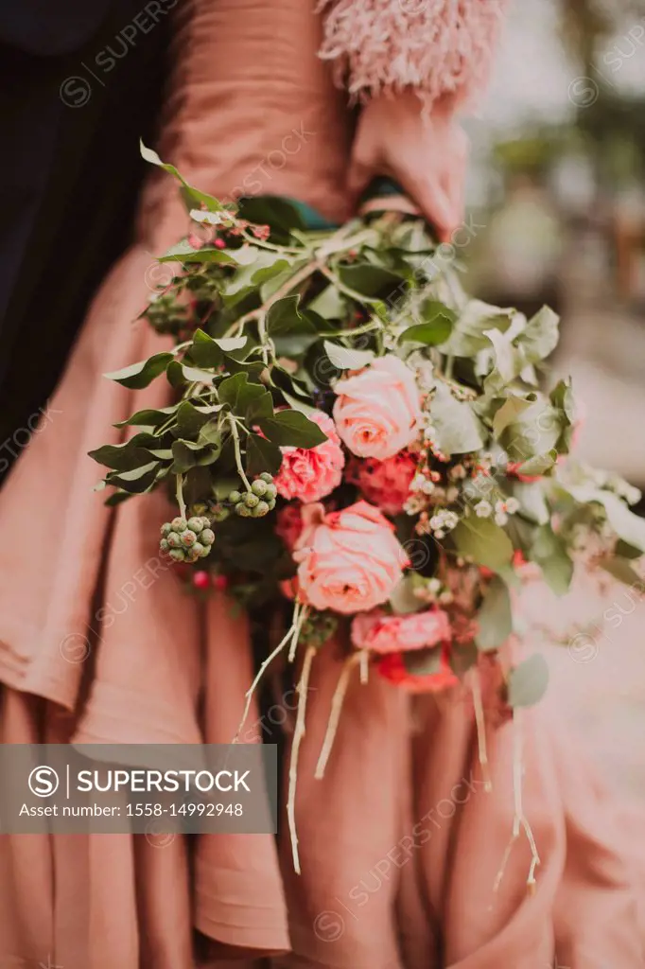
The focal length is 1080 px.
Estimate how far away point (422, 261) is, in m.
0.622
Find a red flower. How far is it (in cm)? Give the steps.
Pixel: (416, 680)
Opposite edges: (376, 668), (456, 677)
Size in pixels = sqrt((456 - 376)^2 + (677 - 668)^2) = 81 px
True size ≈ 4.5 cm
Distance from the camera = focal length * true size / size in pixels = 1080 * 4.5 / 81 = 60.0 cm
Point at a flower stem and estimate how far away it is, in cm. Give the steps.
Pixel: (296, 751)
Opposite edges: (296, 873), (310, 646)
Size in pixels = sqrt((310 - 296)^2 + (873 - 646)^2) = 227 px
True size ≈ 12.4 cm
Distance from the camera = focal length * true size / size in pixels = 1080 * 12.4 / 227 = 59.0 cm
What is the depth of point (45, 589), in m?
0.613
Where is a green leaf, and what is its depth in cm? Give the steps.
Pixel: (186, 188)
Opposite edges: (139, 147), (216, 211)
Size in pixels = sqrt((216 - 139)^2 + (211 - 147)^2) = 100 px
True size ≈ 5.3 cm
Distance from the camera = focal length * true size / size in pixels = 1080 * 5.3 / 100 = 57.2 cm
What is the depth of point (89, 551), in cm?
61.2
